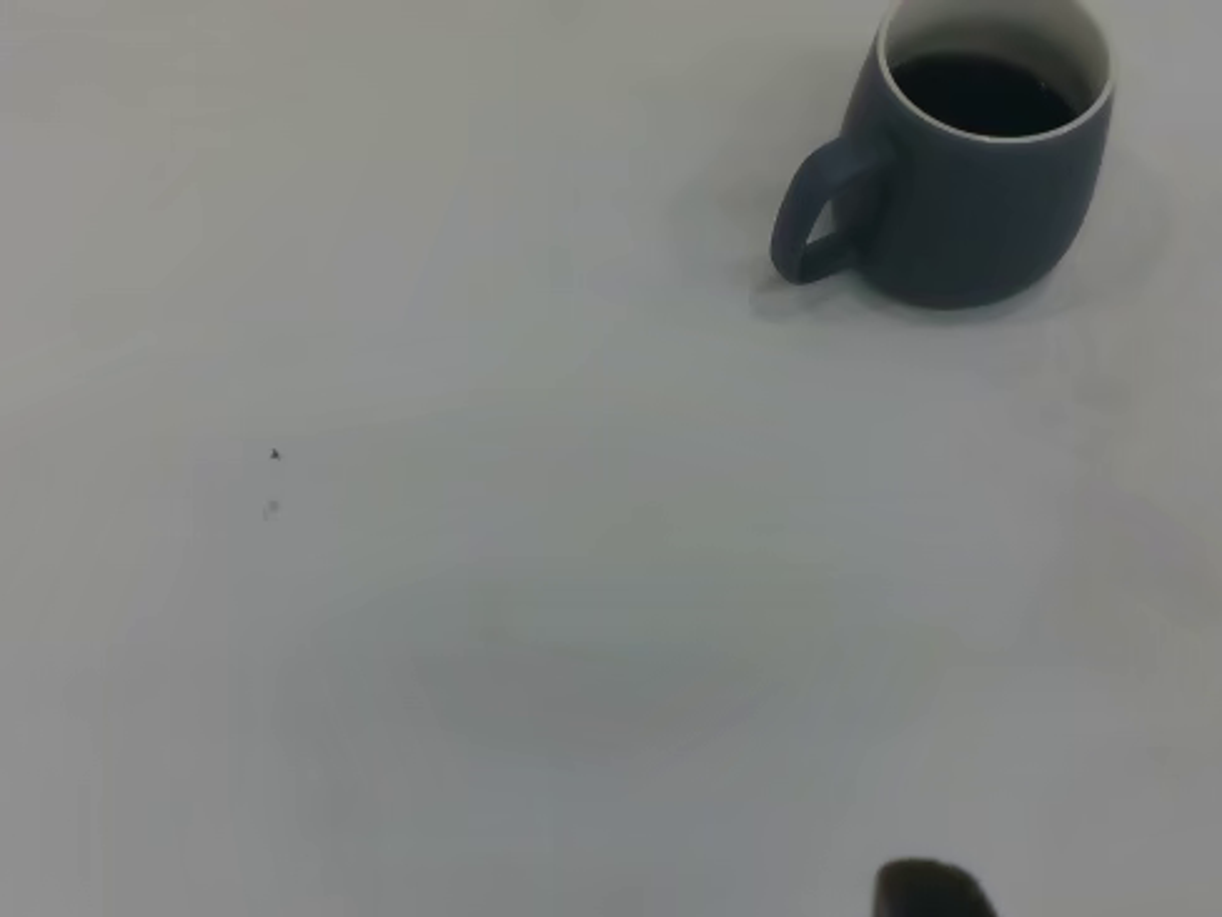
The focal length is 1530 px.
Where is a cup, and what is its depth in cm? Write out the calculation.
Position in the image: (967, 151)
Edges: (842, 123), (1098, 174)
Span in pixels = √((1098 - 842)² + (174 - 123)²) = 261 px
Real span ≈ 8.8 cm
Depth = focal length × real span / span in pixels = 1530 × 8.8 / 261 = 51.6 cm
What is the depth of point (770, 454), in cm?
54.6
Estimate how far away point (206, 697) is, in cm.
50.7
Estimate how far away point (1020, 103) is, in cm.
55.2
